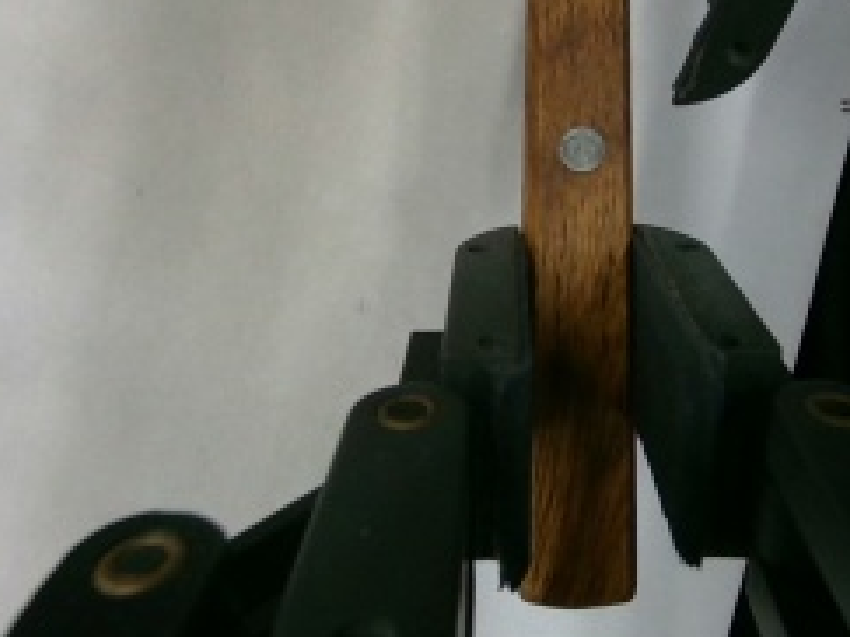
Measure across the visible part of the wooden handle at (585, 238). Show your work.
Physical size ≈ 1.2 cm
Endpoints: (526, 238), (627, 238)
Size in pixels = 627 − 526 = 101 px
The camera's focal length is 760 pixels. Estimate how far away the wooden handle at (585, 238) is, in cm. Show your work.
Depth = focal length × physical size ÷ size in pixels = 760 × 1.2 ÷ 101 = 9.0 cm
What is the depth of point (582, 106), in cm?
8.6
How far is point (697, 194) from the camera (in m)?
0.15
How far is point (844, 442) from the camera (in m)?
0.06
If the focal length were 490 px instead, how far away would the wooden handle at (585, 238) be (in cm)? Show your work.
Depth = focal length × physical size ÷ size in pixels = 490 × 1.2 ÷ 101 = 5.8 cm
